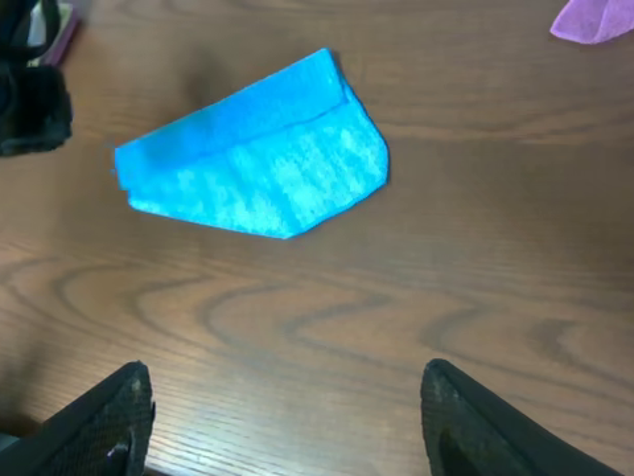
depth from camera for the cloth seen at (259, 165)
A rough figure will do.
51 centimeters

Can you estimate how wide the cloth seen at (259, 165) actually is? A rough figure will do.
27 centimeters

